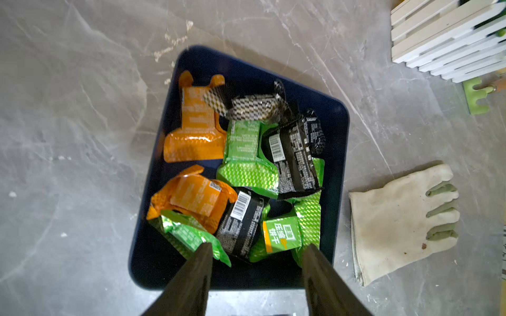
[INFO] required lateral move for the white glove: right
[INFO] the black cookie packet located at (x=238, y=227) sideways distance from gripper: left: 1.7cm
[INFO] the green packet located at (x=180, y=227) L/R: left
